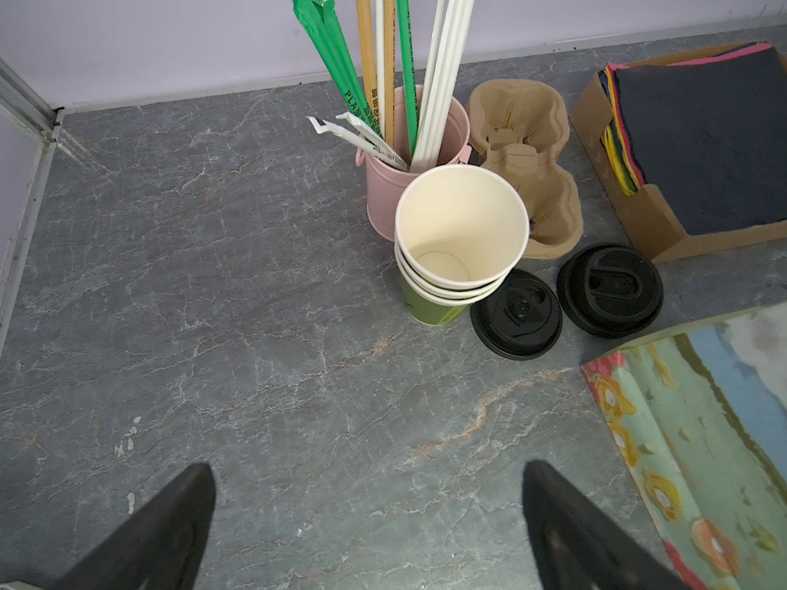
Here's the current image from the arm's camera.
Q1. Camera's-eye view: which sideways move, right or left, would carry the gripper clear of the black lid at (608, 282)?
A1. Left.

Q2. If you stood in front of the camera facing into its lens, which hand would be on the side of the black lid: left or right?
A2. Left.

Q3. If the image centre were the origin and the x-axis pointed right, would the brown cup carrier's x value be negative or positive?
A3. Positive.

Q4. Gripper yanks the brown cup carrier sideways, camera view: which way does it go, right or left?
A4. Left.

